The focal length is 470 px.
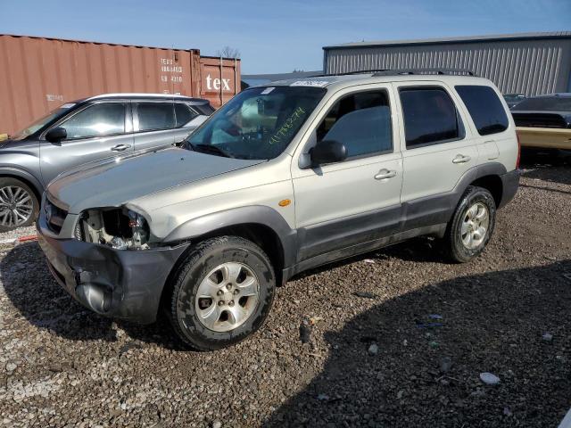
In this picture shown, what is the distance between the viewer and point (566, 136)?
915cm

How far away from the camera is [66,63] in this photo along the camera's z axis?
9227 millimetres

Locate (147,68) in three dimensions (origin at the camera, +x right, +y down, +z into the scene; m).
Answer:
(-2.95, -3.12, 10.12)

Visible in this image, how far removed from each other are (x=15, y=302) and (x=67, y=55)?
22.5 feet

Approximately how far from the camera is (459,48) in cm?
2722

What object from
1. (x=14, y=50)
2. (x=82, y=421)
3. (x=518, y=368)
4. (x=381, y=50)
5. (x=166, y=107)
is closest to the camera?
(x=82, y=421)

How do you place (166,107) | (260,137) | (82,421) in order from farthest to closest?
1. (166,107)
2. (260,137)
3. (82,421)

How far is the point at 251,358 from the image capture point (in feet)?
10.3

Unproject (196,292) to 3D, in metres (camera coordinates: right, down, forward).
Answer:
(-0.56, 0.50, 2.98)

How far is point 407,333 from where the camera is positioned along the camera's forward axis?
11.3 feet

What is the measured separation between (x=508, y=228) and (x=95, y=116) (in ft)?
18.1

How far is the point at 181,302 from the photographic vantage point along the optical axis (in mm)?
2945

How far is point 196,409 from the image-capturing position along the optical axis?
266cm

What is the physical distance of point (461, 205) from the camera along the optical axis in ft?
14.8

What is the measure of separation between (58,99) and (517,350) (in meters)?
9.13

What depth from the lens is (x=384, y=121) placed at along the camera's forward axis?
3.94m

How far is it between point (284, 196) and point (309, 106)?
31.7 inches

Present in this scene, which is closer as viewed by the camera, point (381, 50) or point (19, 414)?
point (19, 414)

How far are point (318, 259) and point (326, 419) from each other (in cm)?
134

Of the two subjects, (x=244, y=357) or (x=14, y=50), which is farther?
(x=14, y=50)

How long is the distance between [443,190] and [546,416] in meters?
2.22

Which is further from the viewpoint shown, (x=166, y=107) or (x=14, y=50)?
(x=14, y=50)

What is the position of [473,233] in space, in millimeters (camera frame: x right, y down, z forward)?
(1901, 194, 4785)
